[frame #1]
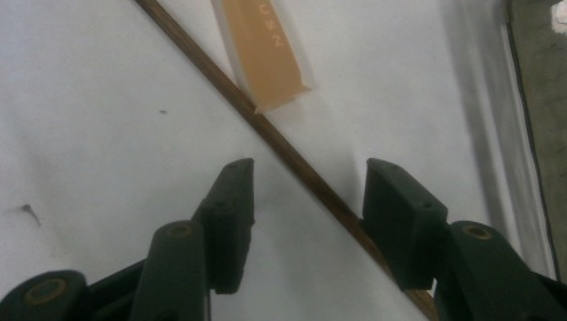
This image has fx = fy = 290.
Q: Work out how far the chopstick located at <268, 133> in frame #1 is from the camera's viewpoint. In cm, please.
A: 11.1
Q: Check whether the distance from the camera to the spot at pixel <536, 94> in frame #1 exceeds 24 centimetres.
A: no
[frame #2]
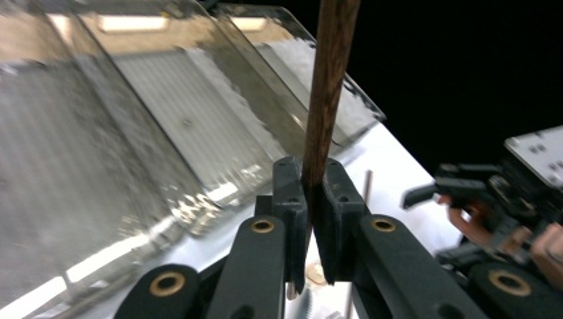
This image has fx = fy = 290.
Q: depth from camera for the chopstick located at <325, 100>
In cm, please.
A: 7.1
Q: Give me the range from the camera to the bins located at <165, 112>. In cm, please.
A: 34.6
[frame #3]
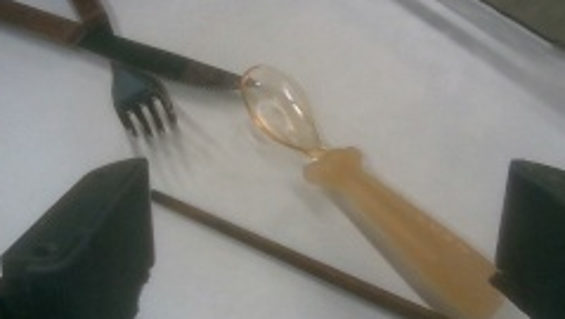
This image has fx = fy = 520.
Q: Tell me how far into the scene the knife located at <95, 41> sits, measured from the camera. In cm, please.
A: 25.8
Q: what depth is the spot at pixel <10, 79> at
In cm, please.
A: 26.4
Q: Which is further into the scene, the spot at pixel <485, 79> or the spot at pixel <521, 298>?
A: spot at pixel <485, 79>
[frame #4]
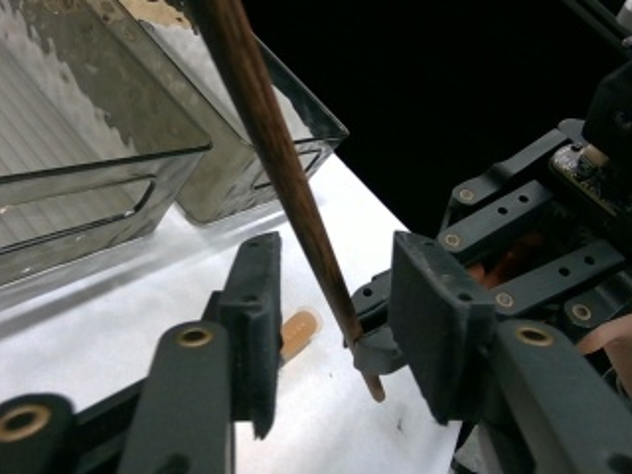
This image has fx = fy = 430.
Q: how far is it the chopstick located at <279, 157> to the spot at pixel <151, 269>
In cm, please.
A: 21.2
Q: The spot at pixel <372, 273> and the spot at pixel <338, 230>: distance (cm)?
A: 5.4
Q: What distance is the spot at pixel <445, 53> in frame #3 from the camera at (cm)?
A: 22.3
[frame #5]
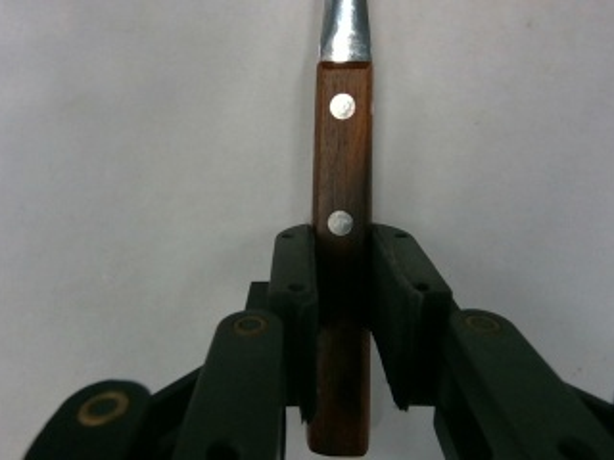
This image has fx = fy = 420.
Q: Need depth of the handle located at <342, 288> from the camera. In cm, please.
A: 9.4
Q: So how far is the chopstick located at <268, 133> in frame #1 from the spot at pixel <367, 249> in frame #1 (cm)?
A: 6.3
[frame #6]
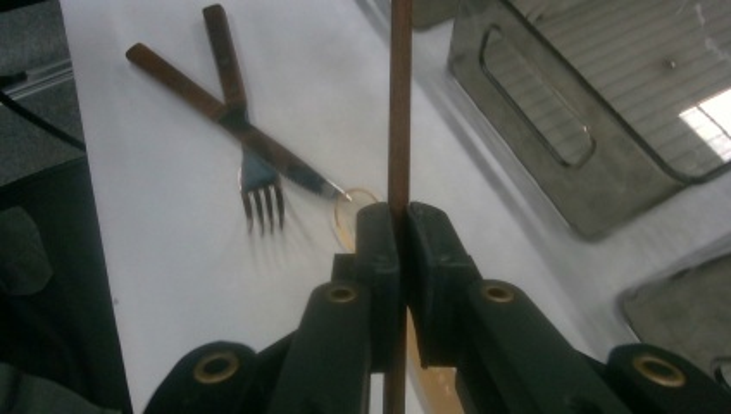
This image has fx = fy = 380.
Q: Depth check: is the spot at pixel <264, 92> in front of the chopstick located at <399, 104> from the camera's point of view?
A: no
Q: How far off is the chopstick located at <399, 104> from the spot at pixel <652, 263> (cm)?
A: 19.3
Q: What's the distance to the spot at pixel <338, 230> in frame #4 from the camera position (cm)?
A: 42.2
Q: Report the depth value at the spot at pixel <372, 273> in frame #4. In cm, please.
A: 40.7
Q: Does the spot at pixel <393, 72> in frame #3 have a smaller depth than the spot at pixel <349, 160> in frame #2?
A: yes
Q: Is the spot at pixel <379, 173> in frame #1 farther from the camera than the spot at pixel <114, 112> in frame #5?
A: no
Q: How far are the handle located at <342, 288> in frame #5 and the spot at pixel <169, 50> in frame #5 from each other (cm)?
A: 7.4
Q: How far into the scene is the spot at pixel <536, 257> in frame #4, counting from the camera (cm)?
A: 17.0
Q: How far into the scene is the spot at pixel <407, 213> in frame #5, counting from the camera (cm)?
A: 10.7
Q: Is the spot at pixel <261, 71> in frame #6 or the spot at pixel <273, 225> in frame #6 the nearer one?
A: spot at pixel <273, 225> in frame #6
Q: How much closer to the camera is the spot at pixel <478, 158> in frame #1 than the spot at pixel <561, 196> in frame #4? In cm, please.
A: 4.0
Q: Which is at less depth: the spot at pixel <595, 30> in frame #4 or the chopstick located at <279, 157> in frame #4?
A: chopstick located at <279, 157> in frame #4
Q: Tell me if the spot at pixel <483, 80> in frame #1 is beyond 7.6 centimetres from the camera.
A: yes
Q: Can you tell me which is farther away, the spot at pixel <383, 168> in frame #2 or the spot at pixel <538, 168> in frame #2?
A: spot at pixel <383, 168> in frame #2
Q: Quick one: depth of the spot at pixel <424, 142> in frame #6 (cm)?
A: 23.7
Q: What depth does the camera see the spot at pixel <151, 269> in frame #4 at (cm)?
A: 25.2
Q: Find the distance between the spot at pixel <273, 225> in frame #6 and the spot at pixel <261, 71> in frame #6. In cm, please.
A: 11.9
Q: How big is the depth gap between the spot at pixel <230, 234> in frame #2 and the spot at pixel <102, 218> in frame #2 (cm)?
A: 5.4
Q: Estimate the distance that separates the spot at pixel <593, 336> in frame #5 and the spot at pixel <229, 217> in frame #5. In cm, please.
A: 10.1
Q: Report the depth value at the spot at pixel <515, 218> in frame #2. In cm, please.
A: 27.5
